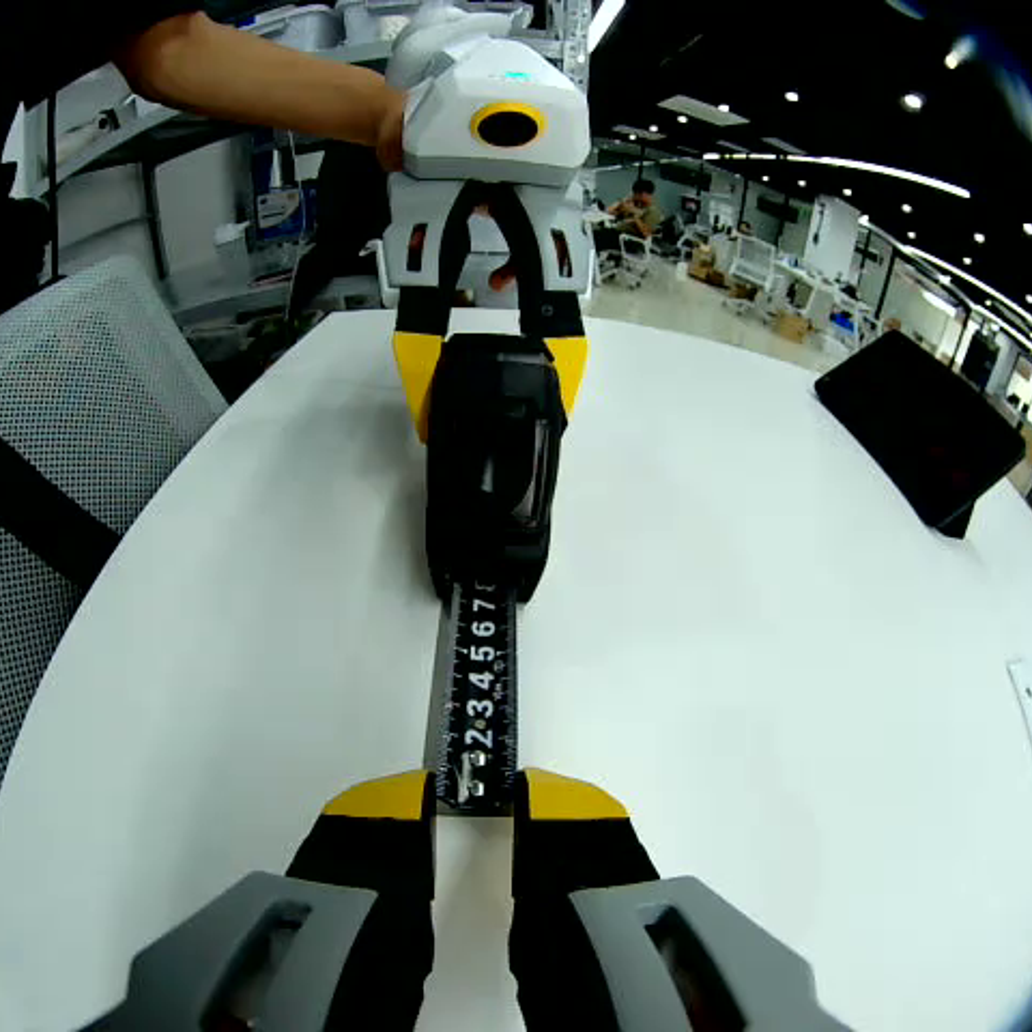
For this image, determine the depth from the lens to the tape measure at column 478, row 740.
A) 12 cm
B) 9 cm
A

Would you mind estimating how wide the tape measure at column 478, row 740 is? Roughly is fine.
2 cm

